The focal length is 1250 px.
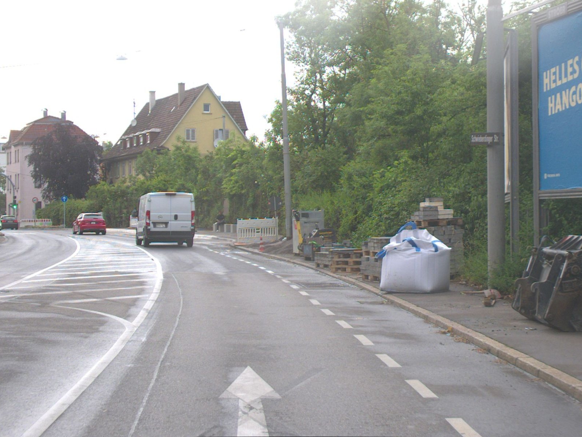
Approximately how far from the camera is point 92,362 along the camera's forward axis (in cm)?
1201

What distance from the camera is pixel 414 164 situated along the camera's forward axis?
99.9 ft

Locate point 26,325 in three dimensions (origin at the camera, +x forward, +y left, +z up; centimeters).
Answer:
(1559, 331, -133)

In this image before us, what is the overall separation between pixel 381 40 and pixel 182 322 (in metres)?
34.6

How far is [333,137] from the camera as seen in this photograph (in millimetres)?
64569

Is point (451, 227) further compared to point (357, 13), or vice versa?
point (357, 13)

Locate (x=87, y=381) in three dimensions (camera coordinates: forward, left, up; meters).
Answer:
(10.96, 1.79, -1.42)

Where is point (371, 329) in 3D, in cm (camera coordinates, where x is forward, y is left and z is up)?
(1574, -102, -139)

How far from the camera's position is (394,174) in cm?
3662

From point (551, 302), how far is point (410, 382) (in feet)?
13.0

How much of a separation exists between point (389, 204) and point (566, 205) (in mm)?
13945

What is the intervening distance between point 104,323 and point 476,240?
1104cm

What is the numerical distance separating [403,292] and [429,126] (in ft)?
27.5

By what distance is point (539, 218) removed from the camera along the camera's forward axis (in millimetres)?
19622

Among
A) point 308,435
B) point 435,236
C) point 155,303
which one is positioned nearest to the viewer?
point 308,435

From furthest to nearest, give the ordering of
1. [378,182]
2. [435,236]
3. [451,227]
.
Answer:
1. [378,182]
2. [451,227]
3. [435,236]

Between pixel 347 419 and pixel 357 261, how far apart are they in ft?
65.1

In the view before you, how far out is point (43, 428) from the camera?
8.54m

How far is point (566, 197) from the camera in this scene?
18494mm

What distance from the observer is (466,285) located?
2319 centimetres

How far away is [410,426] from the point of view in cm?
870

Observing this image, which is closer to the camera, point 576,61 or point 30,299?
point 576,61

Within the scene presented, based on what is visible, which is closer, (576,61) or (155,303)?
(576,61)
